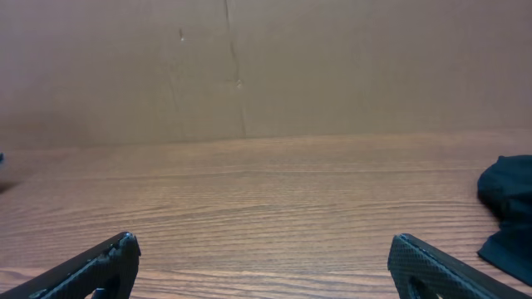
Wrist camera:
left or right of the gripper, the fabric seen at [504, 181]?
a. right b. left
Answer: a. right
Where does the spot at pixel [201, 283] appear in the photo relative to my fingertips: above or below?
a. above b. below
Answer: b. below
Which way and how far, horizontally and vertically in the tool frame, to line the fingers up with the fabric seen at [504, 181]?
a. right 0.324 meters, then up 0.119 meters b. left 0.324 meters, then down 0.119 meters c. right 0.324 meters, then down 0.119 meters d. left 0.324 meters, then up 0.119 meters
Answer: c. right 0.324 meters, then down 0.119 meters
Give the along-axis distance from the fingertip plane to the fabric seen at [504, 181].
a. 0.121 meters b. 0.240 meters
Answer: b. 0.240 meters
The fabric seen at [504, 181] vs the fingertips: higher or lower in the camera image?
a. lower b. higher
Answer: b. higher
